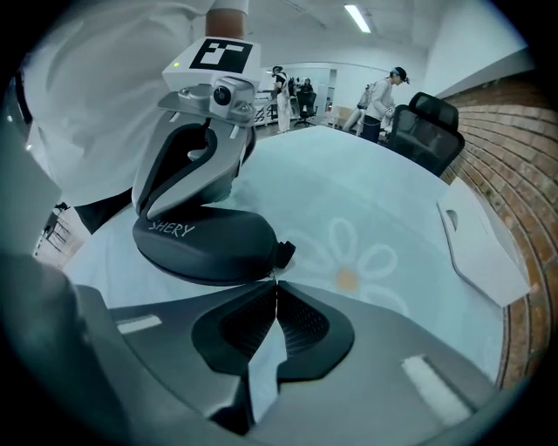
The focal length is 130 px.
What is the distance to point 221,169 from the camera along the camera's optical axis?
0.096 metres

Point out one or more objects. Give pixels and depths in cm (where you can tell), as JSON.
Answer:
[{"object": "flat white board", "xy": [484, 248]}, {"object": "black glasses case", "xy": [205, 245]}, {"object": "pale blue daisy tablecloth", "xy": [384, 200], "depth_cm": 19.8}]

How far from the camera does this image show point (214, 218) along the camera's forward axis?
9.9 centimetres

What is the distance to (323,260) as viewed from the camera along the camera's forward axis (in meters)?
0.136

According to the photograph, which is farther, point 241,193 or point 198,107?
point 241,193

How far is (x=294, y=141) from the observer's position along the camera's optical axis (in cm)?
35.7

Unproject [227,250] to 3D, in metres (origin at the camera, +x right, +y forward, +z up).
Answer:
(-0.036, 0.086, -0.023)

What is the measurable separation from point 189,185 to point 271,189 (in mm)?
138

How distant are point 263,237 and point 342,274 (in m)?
0.093

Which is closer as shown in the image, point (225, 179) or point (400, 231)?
point (225, 179)

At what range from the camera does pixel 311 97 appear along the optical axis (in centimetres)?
242.5

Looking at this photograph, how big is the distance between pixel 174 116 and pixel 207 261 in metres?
0.136

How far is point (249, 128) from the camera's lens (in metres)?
0.119

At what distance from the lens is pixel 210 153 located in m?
0.095

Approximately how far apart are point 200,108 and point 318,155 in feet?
0.888

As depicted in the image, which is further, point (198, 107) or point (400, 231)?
point (400, 231)

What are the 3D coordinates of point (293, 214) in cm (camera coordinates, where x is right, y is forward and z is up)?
(1.9, 17.7, 0.3)

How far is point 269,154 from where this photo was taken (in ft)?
0.978
